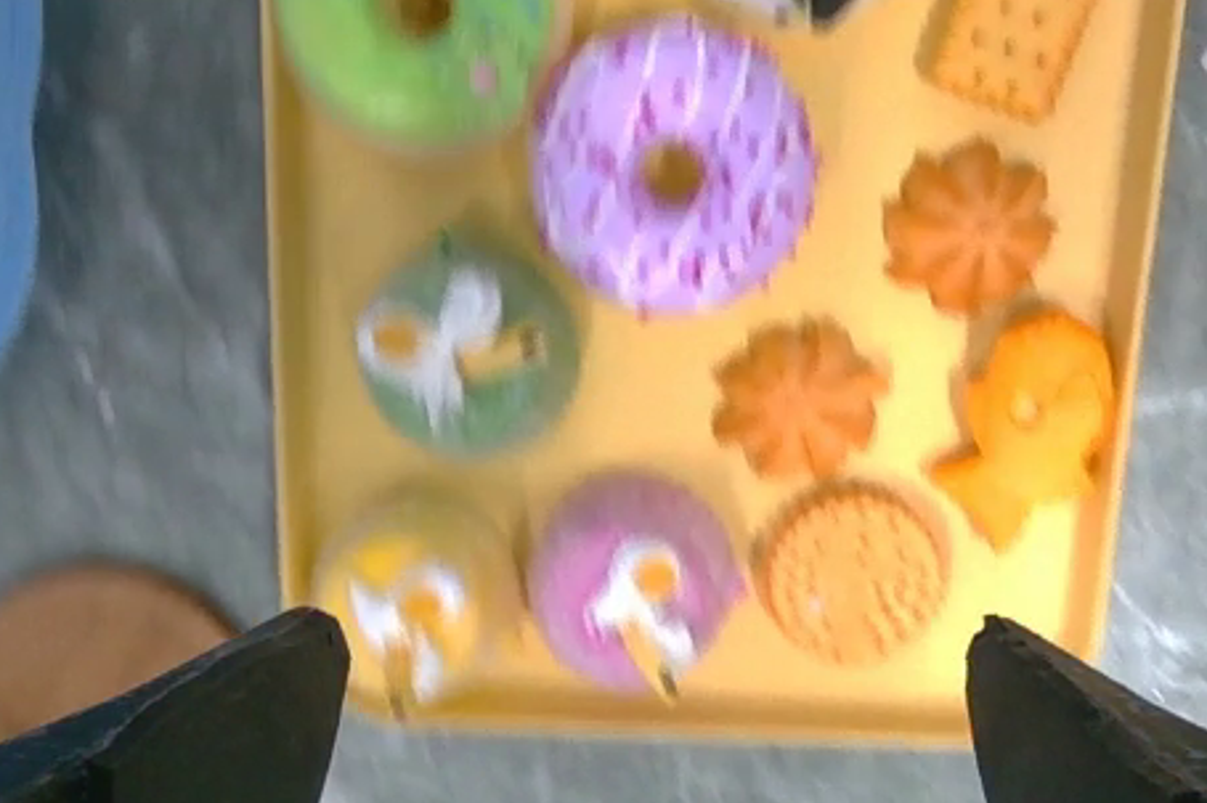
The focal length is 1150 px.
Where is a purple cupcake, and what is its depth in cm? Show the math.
Position in the image: (635, 576)
Endpoints: (570, 669), (690, 490)
Apparent span = √((690 - 570)² + (669 - 490)²) = 216 px
Physical span ≈ 5.6 cm
Depth = focal length × physical span / apparent span = 1150 × 5.6 / 216 = 29.8 cm
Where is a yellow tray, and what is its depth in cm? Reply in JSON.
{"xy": [860, 94], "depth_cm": 28.9}
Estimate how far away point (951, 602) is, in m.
0.32
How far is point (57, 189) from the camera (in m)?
0.29
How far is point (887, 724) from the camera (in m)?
0.32
